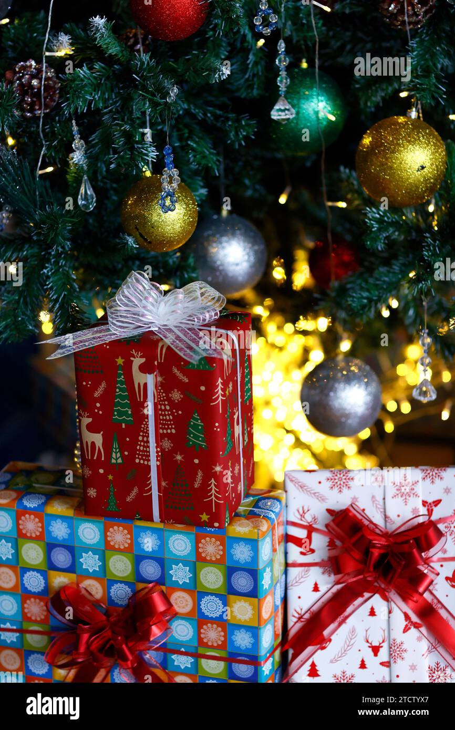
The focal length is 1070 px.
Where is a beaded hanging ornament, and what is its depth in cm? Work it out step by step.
Position in the image: (168, 170)
Opposite edges: (167, 211), (172, 86)
Span in the image = sqrt((172 - 167)^2 + (211 - 86)^2) = 125 px
True span ≈ 11.2 cm
Distance = focal length * true span / span in the image = 1070 * 11.2 / 125 = 95.9 cm
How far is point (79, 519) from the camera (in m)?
0.947
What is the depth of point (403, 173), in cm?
97.3
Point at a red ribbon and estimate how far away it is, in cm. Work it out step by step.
Position in the image: (110, 634)
Opposite edges: (53, 640), (172, 630)
Span in the image = sqrt((172 - 53)^2 + (640 - 630)^2) = 119 px
True span ≈ 10.3 cm
Distance = focal length * true span / span in the image = 1070 * 10.3 / 119 = 92.6 cm
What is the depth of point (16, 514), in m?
0.963
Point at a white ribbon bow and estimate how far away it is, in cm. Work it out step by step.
Position in the image: (153, 316)
Opposite edges: (45, 340), (224, 305)
Span in the image = sqrt((224 - 45)^2 + (340 - 305)^2) = 182 px
True span ≈ 15.8 cm
Distance = focal length * true span / span in the image = 1070 * 15.8 / 182 = 92.9 cm
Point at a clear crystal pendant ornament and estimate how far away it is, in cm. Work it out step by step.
Position in the image: (425, 363)
Opposite edges: (424, 402), (426, 302)
Span in the image = sqrt((426 - 424)^2 + (402 - 302)^2) = 100 px
True span ≈ 9.9 cm
Distance = focal length * true span / span in the image = 1070 * 9.9 / 100 = 105.9 cm
